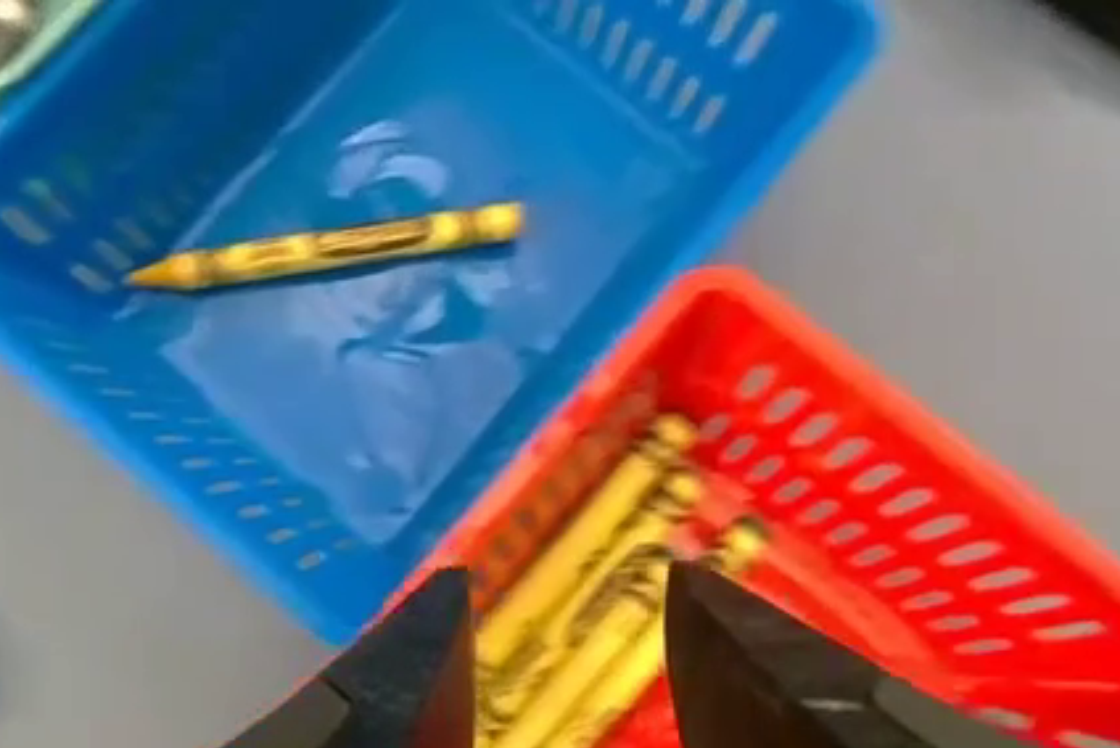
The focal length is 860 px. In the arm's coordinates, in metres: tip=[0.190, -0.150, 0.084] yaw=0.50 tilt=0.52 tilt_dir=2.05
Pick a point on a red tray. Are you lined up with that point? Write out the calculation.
Red tray: at (1018, 553)
Spot straight below the gripper: (530, 613)
Gap right in the image ≈ 0.083 m
Gap up in the image ≈ 0.010 m
Image right, in the arm's axes = (cos(yaw), sin(yaw)) = (cos(0.50), sin(0.50)) = (0.878, 0.479)
Image up, in the arm's axes = (-sin(yaw), cos(yaw)) = (-0.479, 0.878)
Move = gap right × image right + gap up × image up = 0.083 × (0.878, 0.479) + 0.010 × (-0.479, 0.878) = (0.068, 0.049) m
Target = tip + move = (0.190, -0.150) + (0.068, 0.049) = (0.258, -0.101) m
Length of the move = √(0.068² + 0.049²) = 0.084 m
Lined up (within 0.02 m)? 0.084 ≥ 0.02, so no
